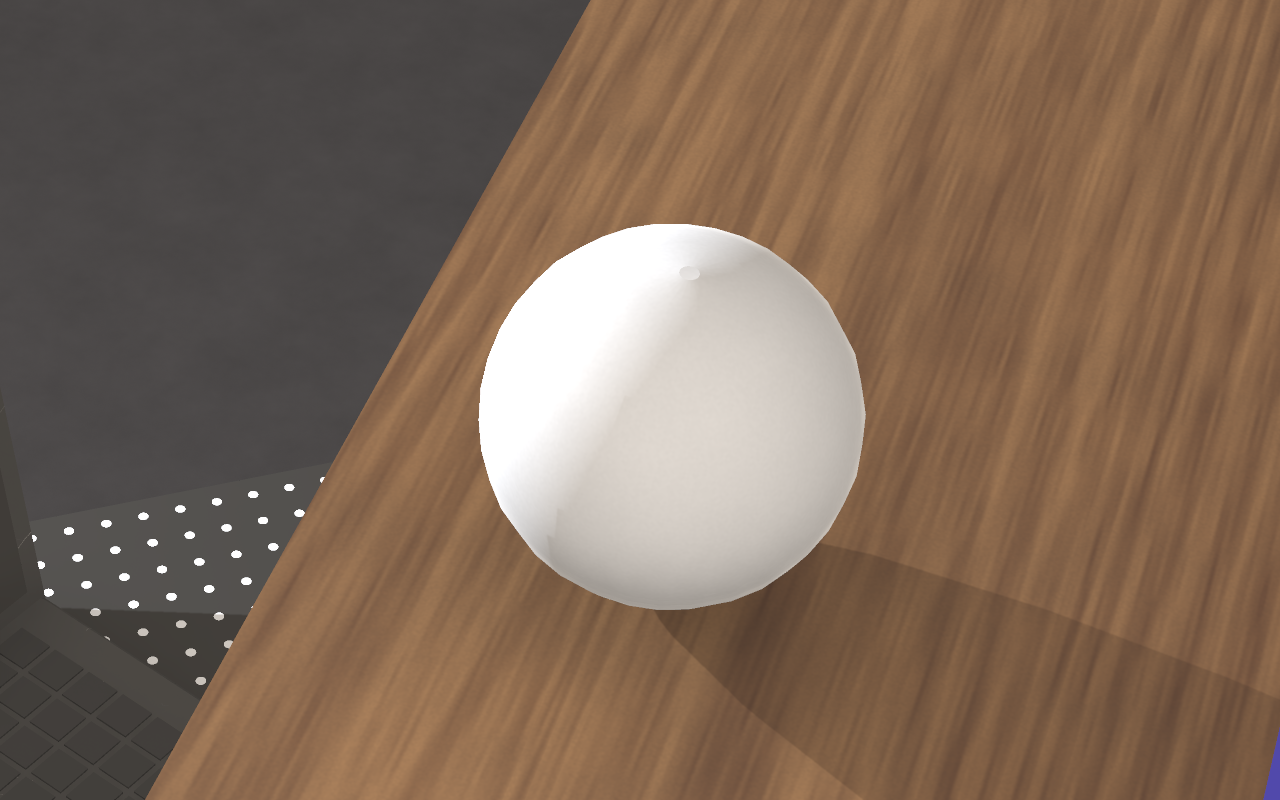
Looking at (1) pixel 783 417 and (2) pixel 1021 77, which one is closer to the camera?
(1) pixel 783 417

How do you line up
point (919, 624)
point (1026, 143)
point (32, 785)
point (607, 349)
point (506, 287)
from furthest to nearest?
point (32, 785) → point (1026, 143) → point (506, 287) → point (919, 624) → point (607, 349)

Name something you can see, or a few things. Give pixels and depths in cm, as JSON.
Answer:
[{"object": "ball", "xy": [671, 417], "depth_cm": 53.1}]

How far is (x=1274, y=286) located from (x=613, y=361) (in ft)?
0.586

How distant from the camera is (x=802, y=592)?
1.914 feet

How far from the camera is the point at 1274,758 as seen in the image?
1307 mm

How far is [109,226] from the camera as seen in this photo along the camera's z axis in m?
2.839

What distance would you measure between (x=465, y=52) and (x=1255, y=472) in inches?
97.62

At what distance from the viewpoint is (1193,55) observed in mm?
707

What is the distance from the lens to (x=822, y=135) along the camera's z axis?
26.65 inches

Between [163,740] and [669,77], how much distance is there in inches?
27.81

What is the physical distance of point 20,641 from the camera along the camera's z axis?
1.363 metres

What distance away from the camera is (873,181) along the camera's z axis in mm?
668

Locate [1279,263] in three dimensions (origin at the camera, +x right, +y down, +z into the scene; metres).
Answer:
(0.129, -0.028, 0.659)

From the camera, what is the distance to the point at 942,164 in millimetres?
673

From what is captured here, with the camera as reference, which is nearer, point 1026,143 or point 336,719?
point 336,719

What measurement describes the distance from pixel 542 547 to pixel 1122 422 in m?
0.130

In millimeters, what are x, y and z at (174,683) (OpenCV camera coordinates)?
(-193, 118, 1356)
